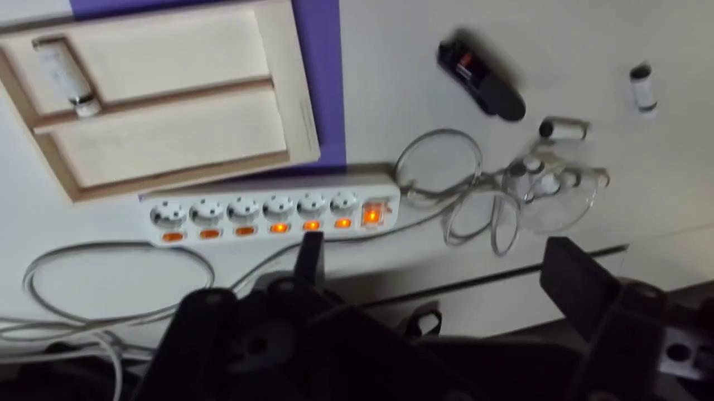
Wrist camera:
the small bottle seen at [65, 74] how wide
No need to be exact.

Something like 3 cm.

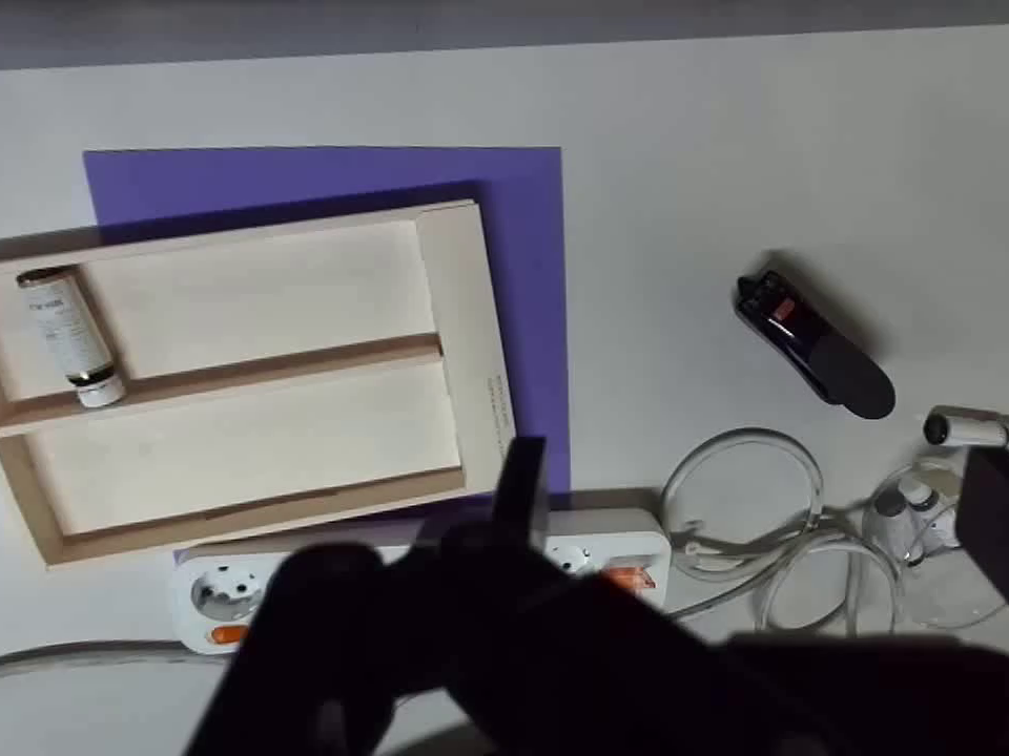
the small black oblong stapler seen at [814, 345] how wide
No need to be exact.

Something like 4 cm.

